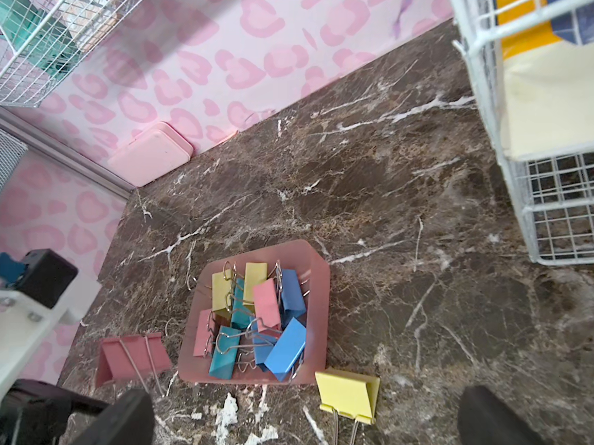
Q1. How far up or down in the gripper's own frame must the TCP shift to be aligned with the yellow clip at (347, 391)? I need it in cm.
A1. 16.4 cm down

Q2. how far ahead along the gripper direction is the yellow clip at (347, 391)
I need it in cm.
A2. approximately 13.2 cm

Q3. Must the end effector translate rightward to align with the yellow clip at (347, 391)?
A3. yes

